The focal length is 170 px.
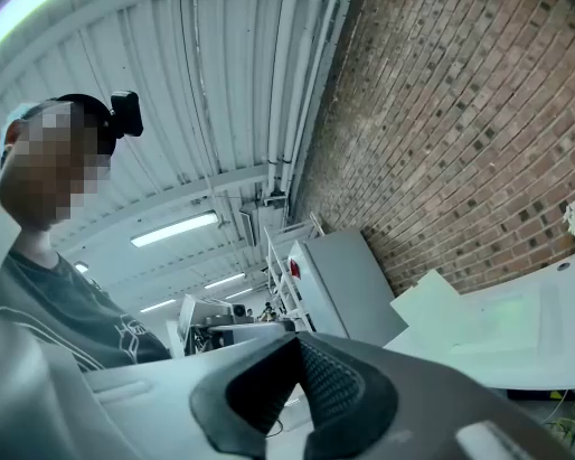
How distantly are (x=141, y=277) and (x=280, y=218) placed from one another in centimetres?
314.2

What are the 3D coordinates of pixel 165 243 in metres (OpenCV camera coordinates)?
(-2.103, 0.187, 2.568)

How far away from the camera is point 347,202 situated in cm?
146.1

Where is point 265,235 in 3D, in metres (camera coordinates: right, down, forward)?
(-0.415, 0.104, 3.209)

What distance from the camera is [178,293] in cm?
354.3

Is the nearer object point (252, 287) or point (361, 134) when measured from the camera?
point (361, 134)

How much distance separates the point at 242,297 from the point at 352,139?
3.40 meters

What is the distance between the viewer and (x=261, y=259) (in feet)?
11.96

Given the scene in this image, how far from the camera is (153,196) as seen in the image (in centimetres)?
183.2

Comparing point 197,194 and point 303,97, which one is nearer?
point 303,97

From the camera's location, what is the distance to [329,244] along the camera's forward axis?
47.26 inches

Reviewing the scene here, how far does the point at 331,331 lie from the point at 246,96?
2.15m

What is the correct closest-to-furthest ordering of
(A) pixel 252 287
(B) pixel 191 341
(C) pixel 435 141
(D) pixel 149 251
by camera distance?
(B) pixel 191 341 < (C) pixel 435 141 < (D) pixel 149 251 < (A) pixel 252 287

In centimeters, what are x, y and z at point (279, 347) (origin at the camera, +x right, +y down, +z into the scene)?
(-0.5, 6.8, 8.4)

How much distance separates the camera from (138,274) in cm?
284.7

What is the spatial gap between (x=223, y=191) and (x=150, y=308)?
11.465 feet

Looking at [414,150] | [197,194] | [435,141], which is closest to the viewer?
[435,141]

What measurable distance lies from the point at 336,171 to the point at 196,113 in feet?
4.62

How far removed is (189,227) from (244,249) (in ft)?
5.14

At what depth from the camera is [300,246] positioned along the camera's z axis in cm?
115.5

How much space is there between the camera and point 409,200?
878 millimetres

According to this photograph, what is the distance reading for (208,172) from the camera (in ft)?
6.50

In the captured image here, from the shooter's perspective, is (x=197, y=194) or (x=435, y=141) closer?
(x=435, y=141)
